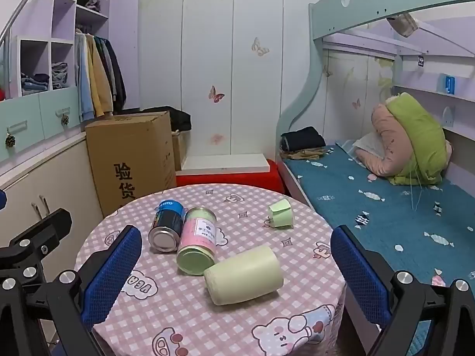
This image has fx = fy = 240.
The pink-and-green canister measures 63 millimetres across.
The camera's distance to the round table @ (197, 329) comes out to 277 millimetres.
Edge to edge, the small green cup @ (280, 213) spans 52 millimetres.
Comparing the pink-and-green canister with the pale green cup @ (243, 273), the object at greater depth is the pink-and-green canister.
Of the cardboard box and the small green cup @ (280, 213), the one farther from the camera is the cardboard box.
